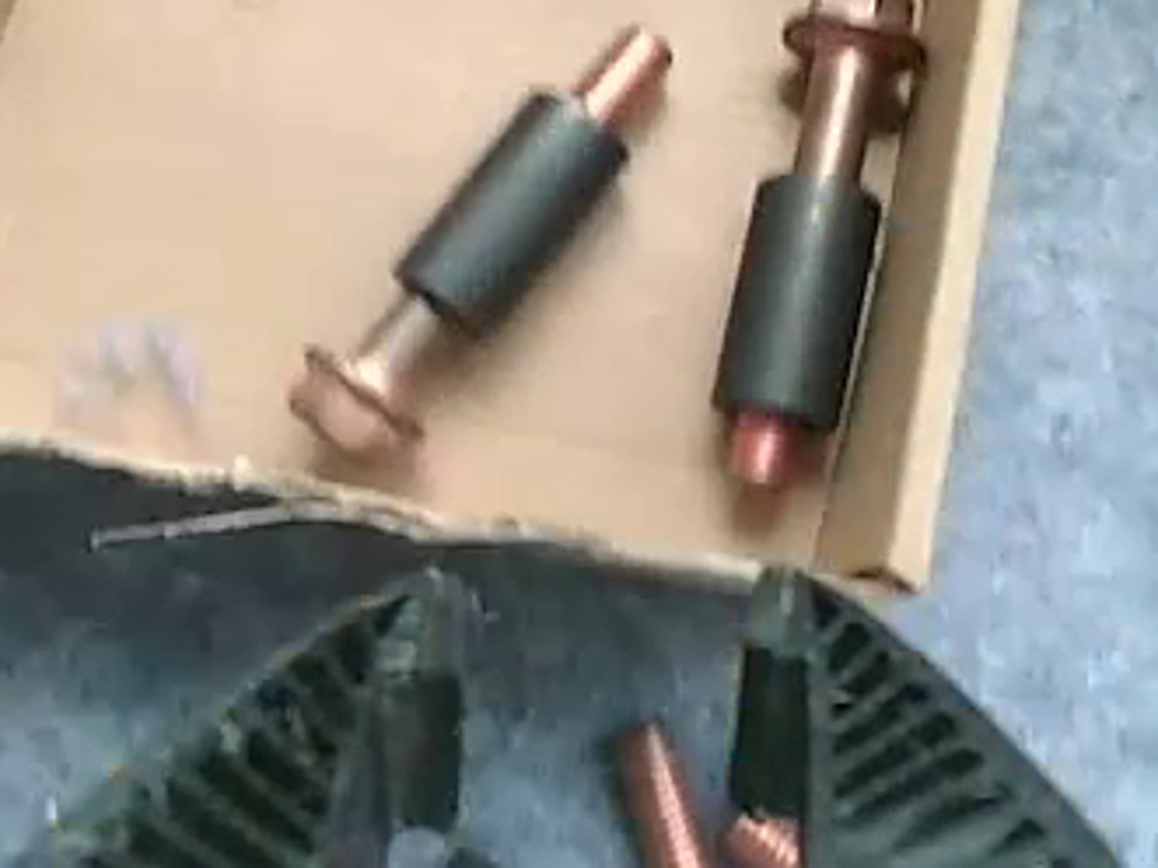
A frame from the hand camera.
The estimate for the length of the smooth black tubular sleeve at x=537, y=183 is three centimetres.
